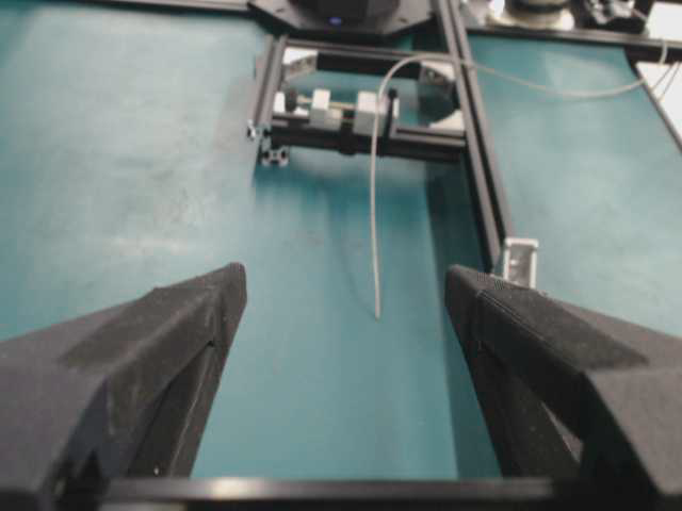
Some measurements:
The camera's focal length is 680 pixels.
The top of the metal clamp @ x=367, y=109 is 2.0 in above the table.
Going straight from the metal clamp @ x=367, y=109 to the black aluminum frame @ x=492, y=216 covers 5.0 in.
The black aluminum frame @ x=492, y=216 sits 18.5 in from the camera.
